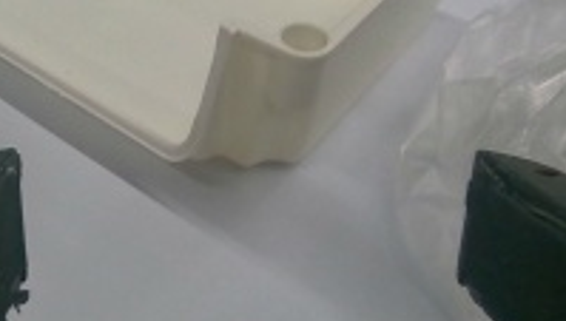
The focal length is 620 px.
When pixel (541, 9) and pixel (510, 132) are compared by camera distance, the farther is pixel (541, 9).
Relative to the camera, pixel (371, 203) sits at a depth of 268 mm.
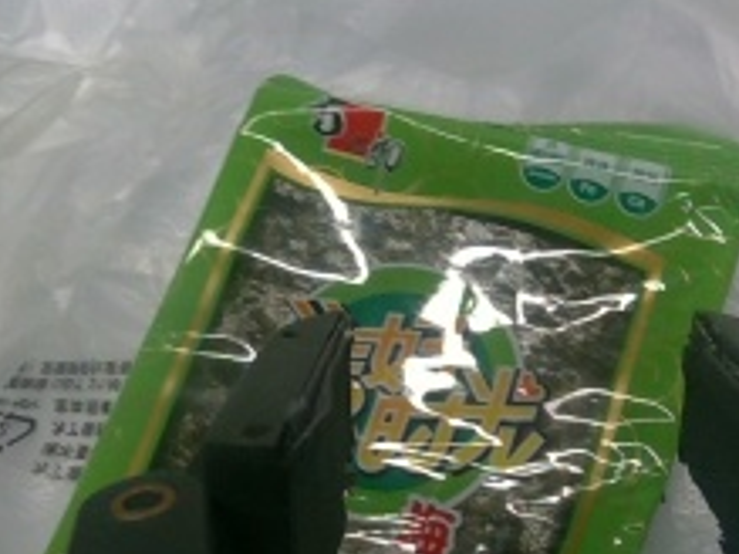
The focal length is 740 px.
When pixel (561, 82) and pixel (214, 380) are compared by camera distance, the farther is pixel (561, 82).
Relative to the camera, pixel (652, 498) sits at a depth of 119 mm.
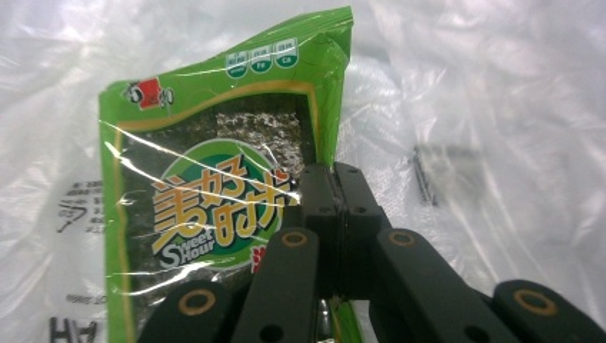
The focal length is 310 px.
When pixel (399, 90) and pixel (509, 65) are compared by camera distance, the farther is pixel (399, 90).
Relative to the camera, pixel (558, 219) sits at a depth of 118 mm.
